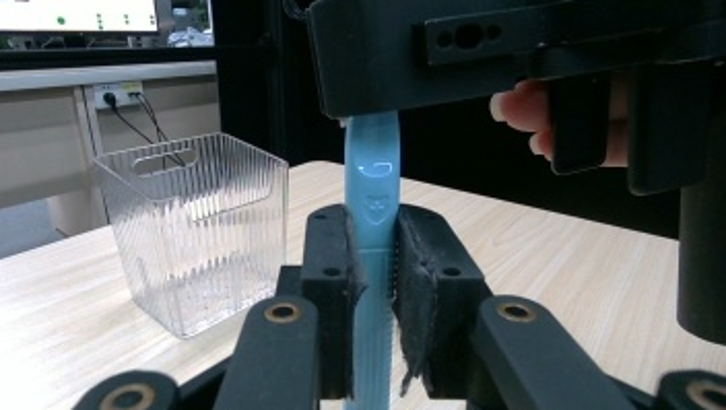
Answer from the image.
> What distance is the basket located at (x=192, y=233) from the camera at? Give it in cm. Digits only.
27.6
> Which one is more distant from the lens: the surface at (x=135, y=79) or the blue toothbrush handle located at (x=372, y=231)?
surface at (x=135, y=79)
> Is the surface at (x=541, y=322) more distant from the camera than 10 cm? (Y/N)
N
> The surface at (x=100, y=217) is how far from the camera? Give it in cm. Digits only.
148.0
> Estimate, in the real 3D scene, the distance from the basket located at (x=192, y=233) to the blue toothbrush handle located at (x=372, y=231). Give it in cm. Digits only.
21.2
